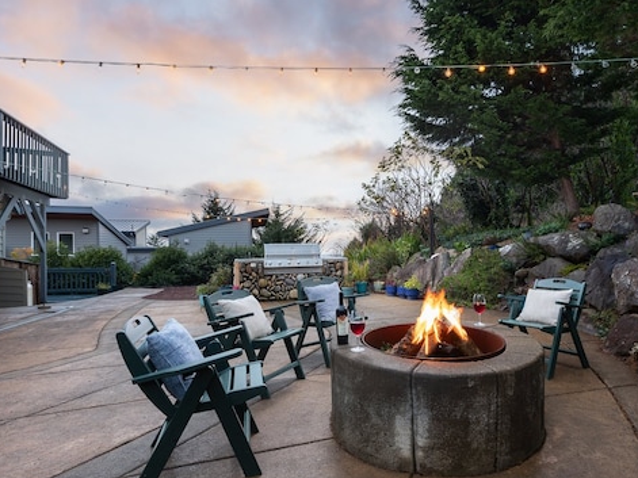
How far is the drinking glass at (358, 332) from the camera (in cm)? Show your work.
Endpoints: (358, 312), (355, 352)
True size ≈ 27.1 cm
Size in pixels = √((358 - 355)² + (352 - 312)²) = 40 px
Focal length ≈ 400 px
Distance from the camera = focal length × true size / size in pixels = 400 × 27.1 / 40 = 271.0 cm
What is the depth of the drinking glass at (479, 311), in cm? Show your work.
Endpoints: (479, 293), (479, 326)
True size ≈ 29.1 cm
Size in pixels = 326 - 293 = 33 px
Distance from the camera = focal length × true size / size in pixels = 400 × 29.1 / 33 = 352.7 cm
